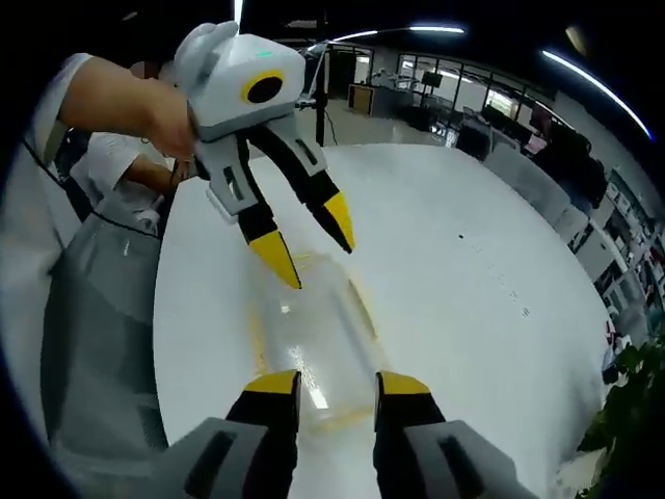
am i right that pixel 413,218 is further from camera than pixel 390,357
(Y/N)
Y
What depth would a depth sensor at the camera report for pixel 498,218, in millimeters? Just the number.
481
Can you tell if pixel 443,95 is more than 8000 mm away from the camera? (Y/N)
N
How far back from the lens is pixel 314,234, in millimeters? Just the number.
376
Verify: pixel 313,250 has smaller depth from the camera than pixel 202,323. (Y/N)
N
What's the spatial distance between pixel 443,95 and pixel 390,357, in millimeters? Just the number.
5771
